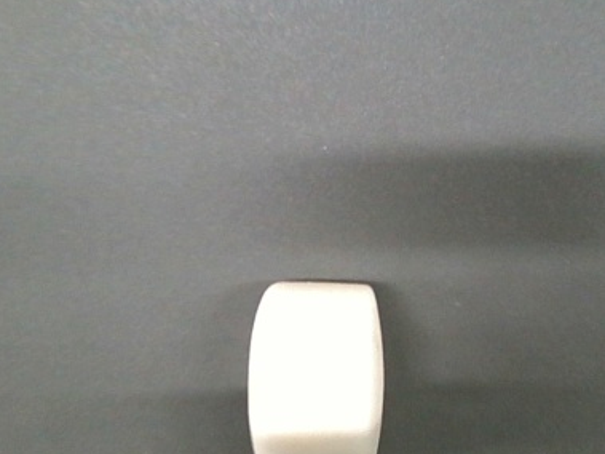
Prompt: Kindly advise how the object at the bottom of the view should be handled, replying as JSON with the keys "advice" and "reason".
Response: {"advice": "First obtain a fuller view to confirm that it is not part of the gripper; if it is a separate object, grasp it gently by its opposite sides.", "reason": "It is only partly visible, and its surface looks smooth and may be slippery."}

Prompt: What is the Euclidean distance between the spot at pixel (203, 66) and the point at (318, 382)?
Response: 97 mm.

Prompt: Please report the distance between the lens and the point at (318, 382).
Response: 166 mm.

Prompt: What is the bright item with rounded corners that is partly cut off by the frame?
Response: It is a smooth, white, rounded item whose exact identity cannot be determined from this view.

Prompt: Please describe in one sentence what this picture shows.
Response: The picture shows a smooth white object with rounded corners at the bottom edge, against a plain dark grey surface crossed by soft shadows.

